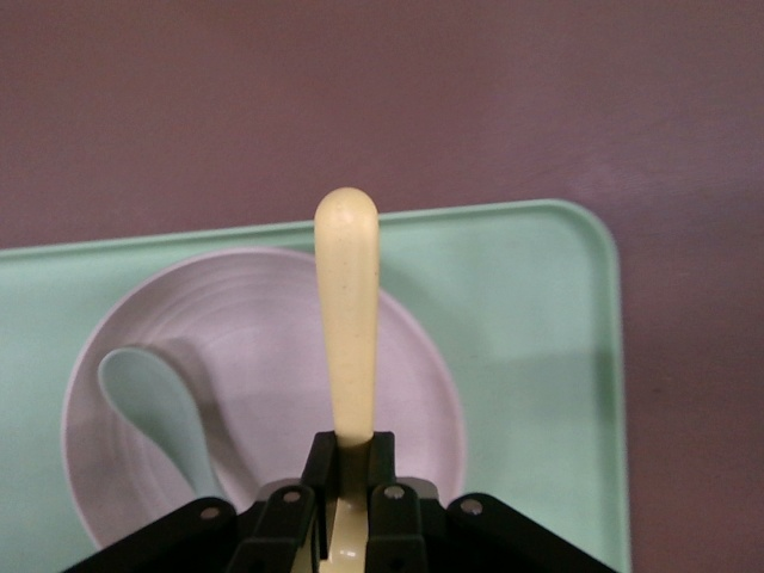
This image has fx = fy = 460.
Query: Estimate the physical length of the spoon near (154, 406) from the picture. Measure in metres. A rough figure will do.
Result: 0.07 metres
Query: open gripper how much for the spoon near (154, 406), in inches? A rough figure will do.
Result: 1 inch
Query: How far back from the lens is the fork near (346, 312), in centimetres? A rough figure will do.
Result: 13 centimetres
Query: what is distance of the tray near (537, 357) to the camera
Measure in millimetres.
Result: 238 millimetres
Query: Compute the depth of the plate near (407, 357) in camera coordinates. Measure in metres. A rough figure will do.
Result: 0.24 metres
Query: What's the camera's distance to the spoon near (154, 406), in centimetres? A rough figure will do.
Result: 23 centimetres
